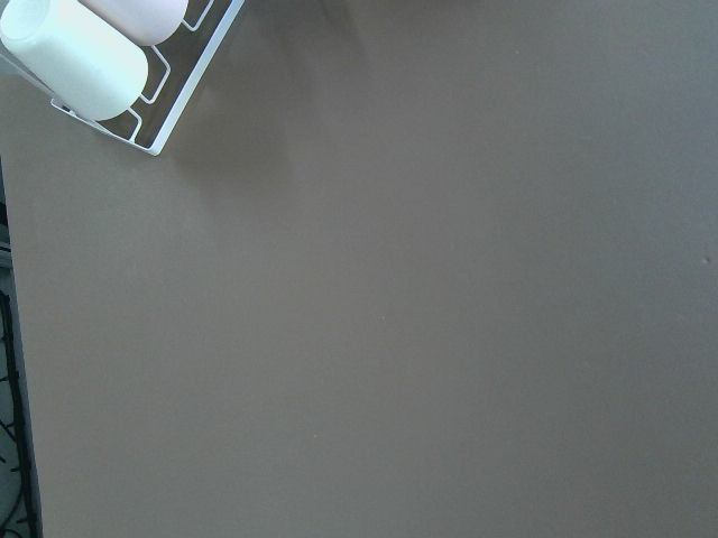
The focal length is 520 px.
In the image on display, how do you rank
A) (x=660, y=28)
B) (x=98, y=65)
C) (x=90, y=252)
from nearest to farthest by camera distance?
(x=98, y=65) < (x=660, y=28) < (x=90, y=252)

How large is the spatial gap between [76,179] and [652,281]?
53.3 centimetres

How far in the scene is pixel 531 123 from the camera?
1.481ft

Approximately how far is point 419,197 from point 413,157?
0.038m

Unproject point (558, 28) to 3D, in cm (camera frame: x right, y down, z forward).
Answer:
(17.6, -21.6, 46.2)

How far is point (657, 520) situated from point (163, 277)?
0.452 m

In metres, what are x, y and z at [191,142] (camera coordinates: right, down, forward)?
(-0.162, -0.125, 0.504)

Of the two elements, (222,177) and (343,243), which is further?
(222,177)

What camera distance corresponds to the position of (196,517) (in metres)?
0.440

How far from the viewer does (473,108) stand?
0.463 meters

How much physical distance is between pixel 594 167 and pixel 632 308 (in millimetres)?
121

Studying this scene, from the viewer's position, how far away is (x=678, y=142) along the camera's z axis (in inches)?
16.84

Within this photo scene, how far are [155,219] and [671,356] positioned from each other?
1.508ft

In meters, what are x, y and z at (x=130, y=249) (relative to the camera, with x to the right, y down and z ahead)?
(-0.217, -0.022, 0.495)

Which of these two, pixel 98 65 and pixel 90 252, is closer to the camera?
pixel 98 65

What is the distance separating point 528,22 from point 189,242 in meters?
0.368

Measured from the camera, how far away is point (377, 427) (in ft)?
1.407

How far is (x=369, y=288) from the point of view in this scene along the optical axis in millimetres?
450

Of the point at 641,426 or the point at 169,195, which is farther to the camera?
the point at 169,195

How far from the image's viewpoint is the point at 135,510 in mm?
450

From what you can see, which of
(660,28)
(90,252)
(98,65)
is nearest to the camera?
(98,65)

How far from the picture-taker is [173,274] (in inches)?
19.03

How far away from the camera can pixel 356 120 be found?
18.87 inches
